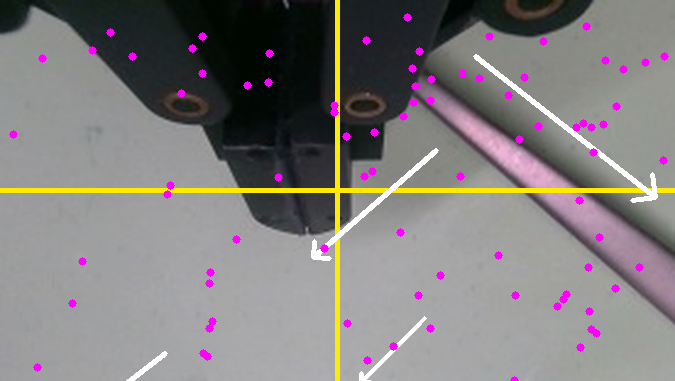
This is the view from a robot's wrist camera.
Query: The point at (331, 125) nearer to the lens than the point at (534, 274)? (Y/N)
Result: Y.
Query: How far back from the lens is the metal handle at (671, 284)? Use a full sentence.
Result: The range from the camera to the metal handle at (671, 284) is 10.3 centimeters.
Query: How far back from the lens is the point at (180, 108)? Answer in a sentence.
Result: The camera's distance to the point at (180, 108) comes out to 7.6 centimeters.
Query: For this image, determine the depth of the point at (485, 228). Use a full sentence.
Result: From where the picture was taken, the point at (485, 228) is about 11.1 centimeters away.
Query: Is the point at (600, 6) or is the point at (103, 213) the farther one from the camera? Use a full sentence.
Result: Looking at the point at (600, 6) and the point at (103, 213), the one further back is the point at (103, 213).
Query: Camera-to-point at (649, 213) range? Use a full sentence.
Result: From the look of it, the point at (649, 213) is 10.0 centimeters from the camera.
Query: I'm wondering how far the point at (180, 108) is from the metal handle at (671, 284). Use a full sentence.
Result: The distance of the metal handle at (671, 284) from the point at (180, 108) is about 9.9 centimeters.
